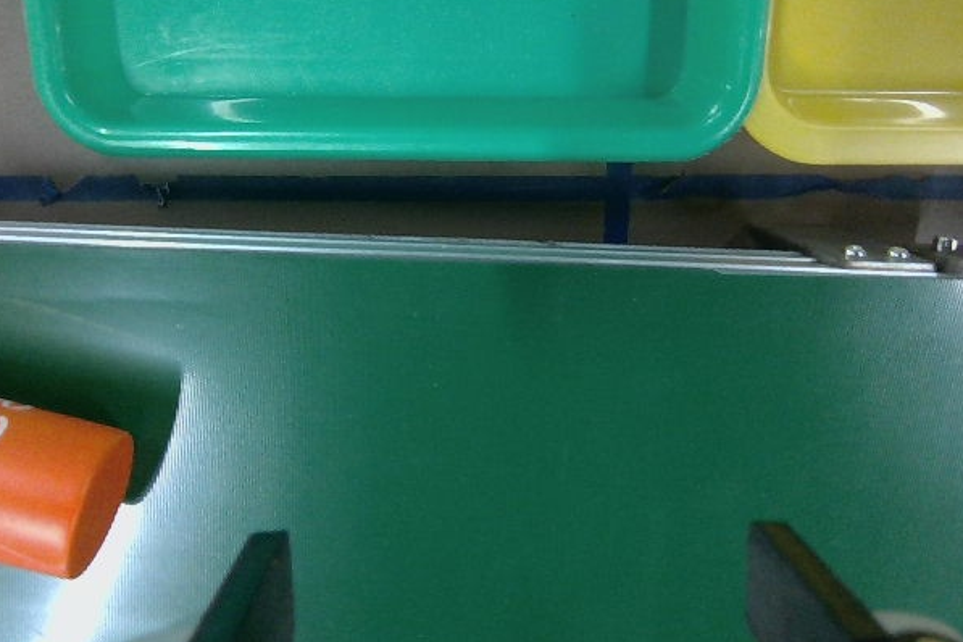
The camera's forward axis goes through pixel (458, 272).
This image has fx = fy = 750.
What would the camera-frame (x right, y down, z forward) coordinates of the orange cylinder be, in cm, if you shifted the origin to the gripper's fingertips?

(-13.6, 0.3, 5.8)

